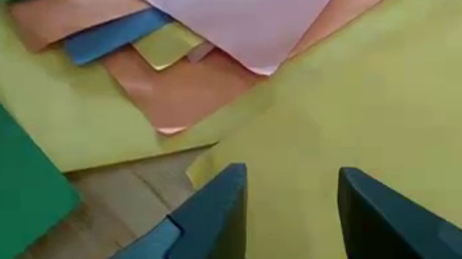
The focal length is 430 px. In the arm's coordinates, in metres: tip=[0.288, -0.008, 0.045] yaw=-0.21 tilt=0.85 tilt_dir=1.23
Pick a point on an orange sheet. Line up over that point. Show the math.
Orange sheet: at (54, 15)
Where the gripper would land: (261, 234)
Offset right in the image ≈ -0.091 m
Offset up in the image ≈ 0.085 m
Image right, in the arm's axes = (cos(yaw), sin(yaw)) = (cos(-0.21), sin(-0.21)) = (0.978, -0.208)
Image up, in the arm's axes = (-sin(yaw), cos(yaw)) = (0.208, 0.978)
Move = offset right × image right + offset up × image up = -0.091 × (0.978, -0.208) + 0.085 × (0.208, 0.978) = (-0.071, 0.102) m
New position = tip + move = (0.288, -0.008) + (-0.071, 0.102) = (0.217, 0.094) m
Length of the move = √((-0.071)² + 0.102²) = 0.124 m
Lined up to begin with (within 0.02 m)? 0.124 ≥ 0.02, so no
